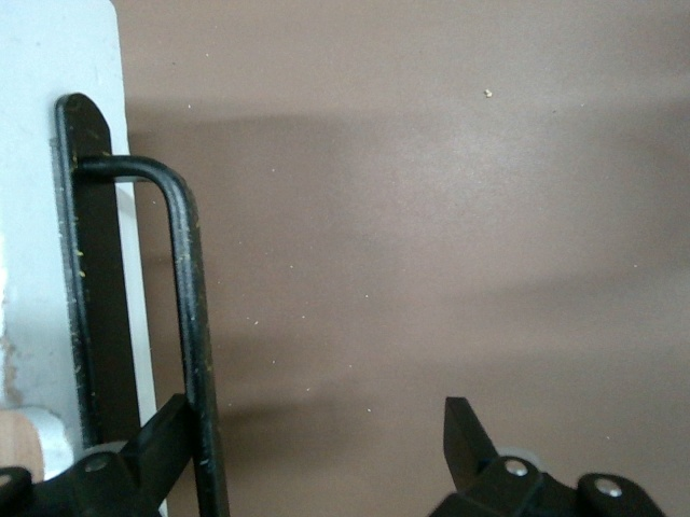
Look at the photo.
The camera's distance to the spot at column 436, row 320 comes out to 11.6 inches.
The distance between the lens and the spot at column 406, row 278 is 11.6 inches.
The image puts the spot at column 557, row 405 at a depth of 11.9 inches.
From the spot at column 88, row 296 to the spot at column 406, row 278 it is 7.8 inches.
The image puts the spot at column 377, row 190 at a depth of 11.5 inches.
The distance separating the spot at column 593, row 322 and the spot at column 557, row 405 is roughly 2.6 inches.
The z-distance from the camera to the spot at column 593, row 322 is 11.8 inches.
